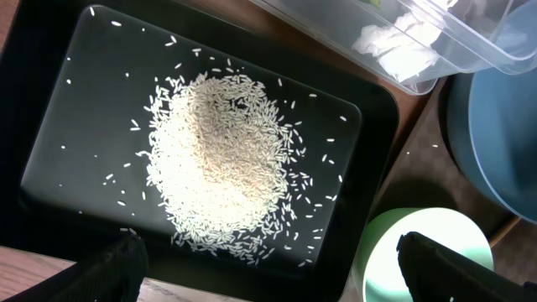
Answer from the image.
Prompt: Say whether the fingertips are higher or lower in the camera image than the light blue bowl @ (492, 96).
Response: lower

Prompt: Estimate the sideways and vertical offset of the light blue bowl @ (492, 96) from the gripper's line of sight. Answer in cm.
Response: right by 22.7 centimeters / up by 0.2 centimeters

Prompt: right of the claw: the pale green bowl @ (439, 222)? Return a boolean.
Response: true

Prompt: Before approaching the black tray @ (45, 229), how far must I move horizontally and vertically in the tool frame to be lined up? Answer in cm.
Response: left by 16.6 centimeters / down by 6.8 centimeters

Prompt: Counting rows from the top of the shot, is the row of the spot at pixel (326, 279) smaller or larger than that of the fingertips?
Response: larger

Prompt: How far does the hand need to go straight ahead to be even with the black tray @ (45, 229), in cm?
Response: 8.3 centimeters

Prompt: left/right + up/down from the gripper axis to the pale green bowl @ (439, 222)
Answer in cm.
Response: right by 14.9 centimeters / down by 8.8 centimeters

